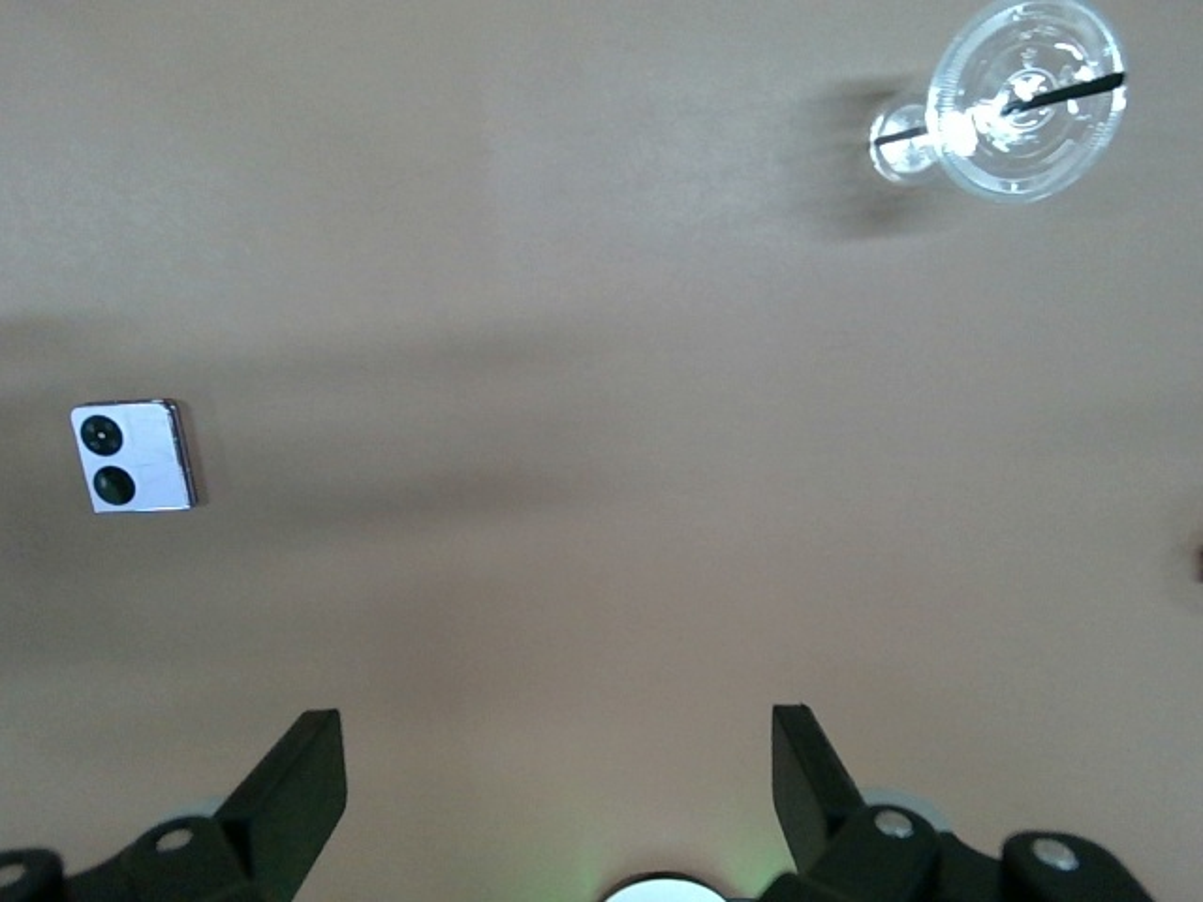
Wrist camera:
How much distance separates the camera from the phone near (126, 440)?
In this image, the depth of the phone near (126, 440) is roughly 541 mm.

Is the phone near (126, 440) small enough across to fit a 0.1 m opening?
yep

